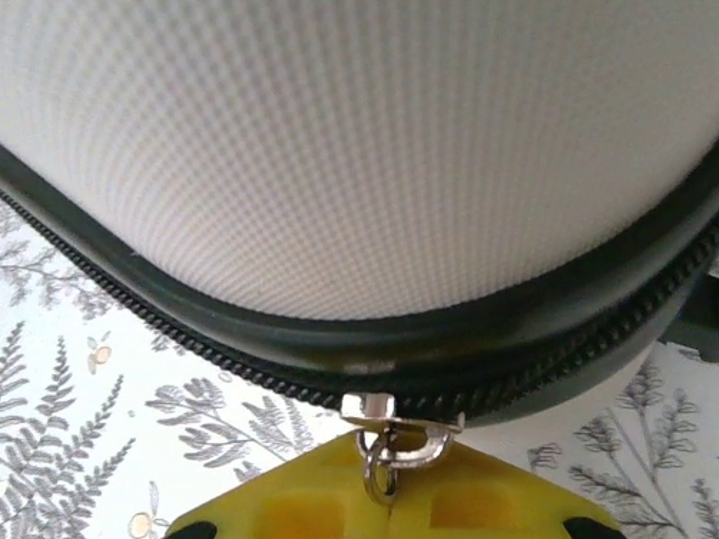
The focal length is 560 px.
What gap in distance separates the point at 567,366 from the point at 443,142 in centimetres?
4.1

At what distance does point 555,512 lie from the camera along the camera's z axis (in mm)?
65

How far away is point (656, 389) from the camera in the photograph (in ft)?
0.514

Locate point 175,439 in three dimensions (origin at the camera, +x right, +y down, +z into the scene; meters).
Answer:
(-0.065, 0.060, 0.202)

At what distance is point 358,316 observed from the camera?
65mm

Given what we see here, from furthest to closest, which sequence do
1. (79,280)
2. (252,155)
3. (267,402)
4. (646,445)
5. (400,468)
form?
(79,280) → (267,402) → (646,445) → (400,468) → (252,155)

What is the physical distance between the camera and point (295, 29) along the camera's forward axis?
4.3cm

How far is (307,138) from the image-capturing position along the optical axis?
4.9 centimetres

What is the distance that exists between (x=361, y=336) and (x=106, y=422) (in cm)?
18.5

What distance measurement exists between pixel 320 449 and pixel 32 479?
0.182 metres

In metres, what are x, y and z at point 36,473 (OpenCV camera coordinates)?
(-0.120, 0.076, 0.215)

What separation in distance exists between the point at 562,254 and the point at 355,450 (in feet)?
0.137

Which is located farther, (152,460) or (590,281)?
(152,460)

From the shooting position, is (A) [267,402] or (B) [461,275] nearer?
(B) [461,275]

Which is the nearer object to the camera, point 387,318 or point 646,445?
point 387,318

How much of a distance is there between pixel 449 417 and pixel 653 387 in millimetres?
114

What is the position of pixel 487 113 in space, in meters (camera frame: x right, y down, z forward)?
(0.012, -0.014, 0.050)

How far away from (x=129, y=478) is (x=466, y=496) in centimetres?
16.5

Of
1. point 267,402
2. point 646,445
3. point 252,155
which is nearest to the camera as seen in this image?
point 252,155

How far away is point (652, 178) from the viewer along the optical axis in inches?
2.51

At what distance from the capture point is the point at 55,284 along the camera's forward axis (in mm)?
266

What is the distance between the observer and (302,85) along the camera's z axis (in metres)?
0.046

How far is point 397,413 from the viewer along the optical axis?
0.228 ft
